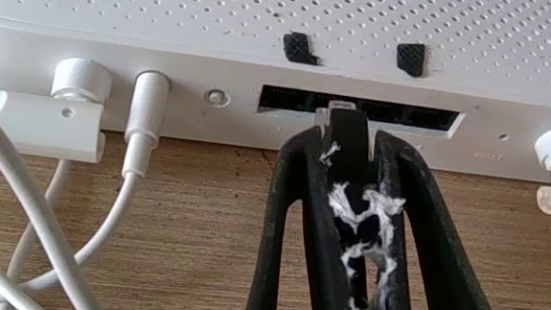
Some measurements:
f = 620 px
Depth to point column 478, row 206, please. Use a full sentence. Looking through the camera, point column 478, row 206 is about 18.9cm away.
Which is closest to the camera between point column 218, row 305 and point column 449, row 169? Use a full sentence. Comparing point column 218, row 305 with point column 449, row 169, the nearer to the camera is point column 218, row 305.
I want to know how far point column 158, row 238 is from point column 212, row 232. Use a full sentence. Going straight from point column 158, row 238 to point column 212, row 232 covers 1.4cm.
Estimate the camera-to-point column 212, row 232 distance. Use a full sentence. From where the picture was taken, point column 212, row 232 is about 16.8cm away.
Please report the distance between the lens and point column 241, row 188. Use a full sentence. The camera sees point column 241, row 188 at a depth of 17.8cm.
